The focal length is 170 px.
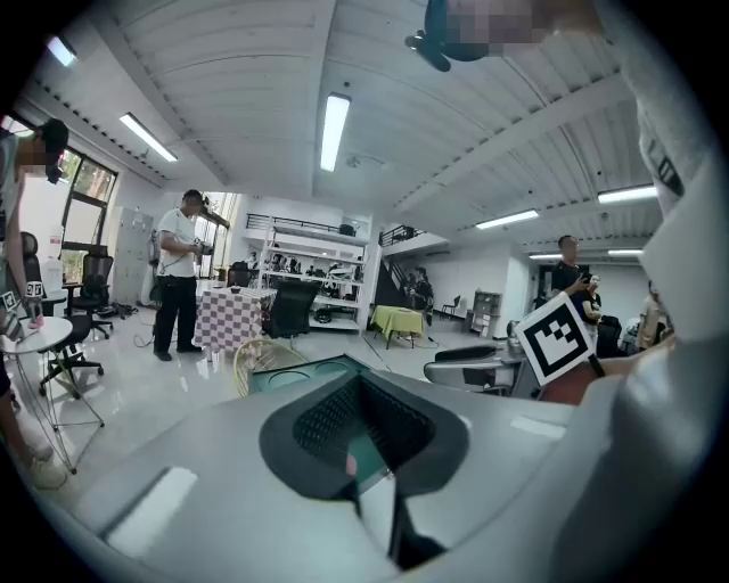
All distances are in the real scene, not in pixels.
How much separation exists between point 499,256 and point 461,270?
1314 mm

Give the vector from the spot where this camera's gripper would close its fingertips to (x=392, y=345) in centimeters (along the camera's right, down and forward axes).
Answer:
(59.0, 101.6, 299.8)

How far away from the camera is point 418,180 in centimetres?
259.1

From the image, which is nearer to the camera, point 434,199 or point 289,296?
point 289,296

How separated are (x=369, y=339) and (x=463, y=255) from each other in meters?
4.35

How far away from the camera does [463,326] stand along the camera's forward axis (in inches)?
196.49

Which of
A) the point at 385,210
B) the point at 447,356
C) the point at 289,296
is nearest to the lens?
the point at 447,356

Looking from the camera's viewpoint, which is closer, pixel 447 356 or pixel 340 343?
pixel 447 356

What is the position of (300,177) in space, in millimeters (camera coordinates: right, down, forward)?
(-1161, -2158, 2880)

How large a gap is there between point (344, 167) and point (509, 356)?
3207 millimetres

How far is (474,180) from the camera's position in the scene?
220.1cm

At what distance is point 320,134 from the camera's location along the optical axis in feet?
5.40

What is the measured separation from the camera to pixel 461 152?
170.5 cm

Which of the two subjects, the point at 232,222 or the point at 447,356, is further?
the point at 232,222

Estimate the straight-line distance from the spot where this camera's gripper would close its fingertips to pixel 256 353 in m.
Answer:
1.89

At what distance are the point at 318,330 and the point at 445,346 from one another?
267.2 centimetres

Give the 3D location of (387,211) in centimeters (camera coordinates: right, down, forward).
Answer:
(64.7, -184.0, 384.4)

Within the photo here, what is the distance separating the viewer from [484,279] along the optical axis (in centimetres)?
456.2

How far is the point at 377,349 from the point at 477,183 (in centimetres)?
327.1

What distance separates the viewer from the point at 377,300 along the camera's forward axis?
6.22 meters

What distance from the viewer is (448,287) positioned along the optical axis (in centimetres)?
571.2

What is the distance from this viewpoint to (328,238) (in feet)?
11.15

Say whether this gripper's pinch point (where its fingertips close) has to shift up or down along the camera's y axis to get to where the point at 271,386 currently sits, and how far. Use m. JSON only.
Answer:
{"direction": "down", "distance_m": 0.122}

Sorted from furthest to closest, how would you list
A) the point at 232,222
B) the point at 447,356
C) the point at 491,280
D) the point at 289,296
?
the point at 232,222
the point at 491,280
the point at 289,296
the point at 447,356

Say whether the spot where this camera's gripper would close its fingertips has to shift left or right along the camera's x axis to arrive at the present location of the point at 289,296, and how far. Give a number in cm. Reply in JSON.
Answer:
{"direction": "left", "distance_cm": 72.3}

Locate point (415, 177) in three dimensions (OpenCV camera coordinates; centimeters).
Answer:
(91.9, -188.3, 252.8)

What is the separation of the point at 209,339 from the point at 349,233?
2801 millimetres
